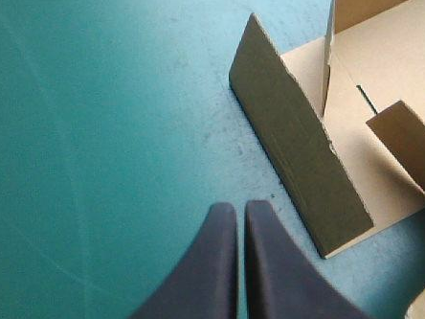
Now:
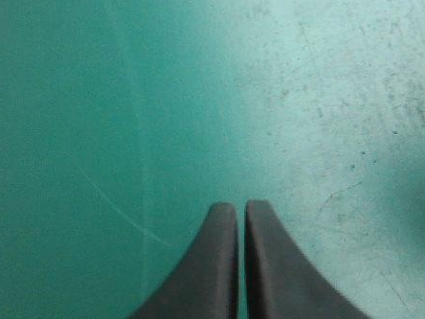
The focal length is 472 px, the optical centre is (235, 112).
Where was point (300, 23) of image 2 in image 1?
[215, 72]
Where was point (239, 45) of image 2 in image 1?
[163, 96]
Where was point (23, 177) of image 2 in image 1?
out of view
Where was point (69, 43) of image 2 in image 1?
[0, 110]
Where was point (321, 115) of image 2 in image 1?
[241, 153]
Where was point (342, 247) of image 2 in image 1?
hidden
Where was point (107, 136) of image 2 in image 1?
[42, 194]
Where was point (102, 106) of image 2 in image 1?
[36, 167]
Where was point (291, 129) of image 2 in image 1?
[215, 168]
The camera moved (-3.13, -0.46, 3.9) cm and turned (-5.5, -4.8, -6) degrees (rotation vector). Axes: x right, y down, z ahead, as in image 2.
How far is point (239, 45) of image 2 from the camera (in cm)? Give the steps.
Match in image 1: (163, 96)
Lens distortion: small
Corrected for the turn = (163, 96) rotated by (5.5, 4.8, 6) degrees = (207, 45)
Disparity in x = 207 - 239 = -32 px
Pixels from centre = 207 - 235 = -28 px
Depth = (focal length * move right - pixels from centre * move ahead) / disparity = (472 * (-3.13) - (-28) * 3.9) / (-32) = (-1477.36 - (-109.2)) / (-32) = -1368.16 / (-32) = 42.8 cm
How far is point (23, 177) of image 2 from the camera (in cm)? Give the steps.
Match in image 1: out of view, so can't triangulate
Depth ~ 40.0 cm
